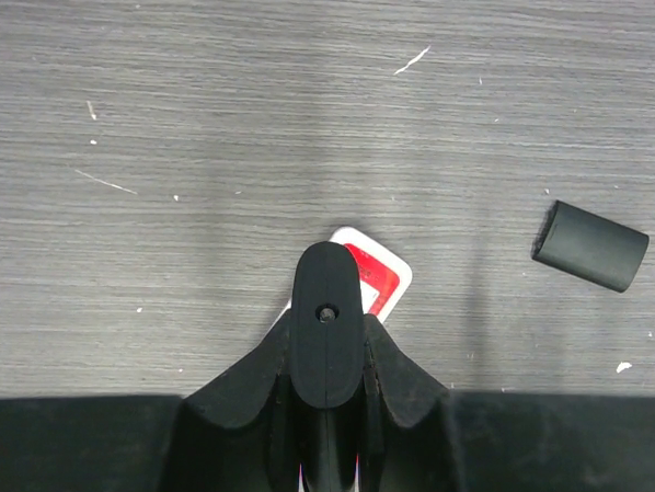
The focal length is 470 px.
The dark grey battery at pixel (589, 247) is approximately 4cm in width.
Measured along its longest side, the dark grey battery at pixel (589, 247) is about 6cm.
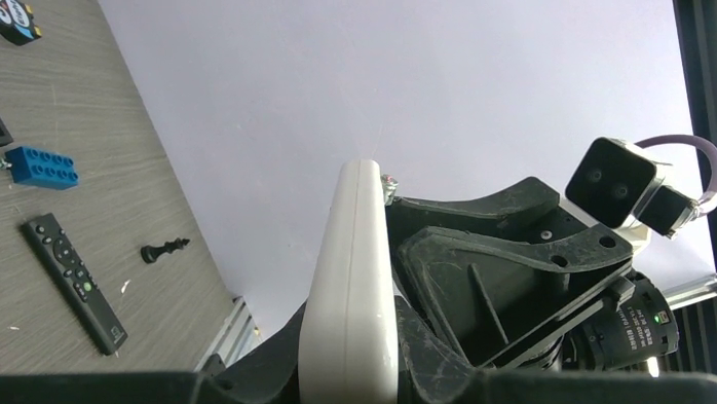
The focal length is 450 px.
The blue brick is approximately 4cm in width.
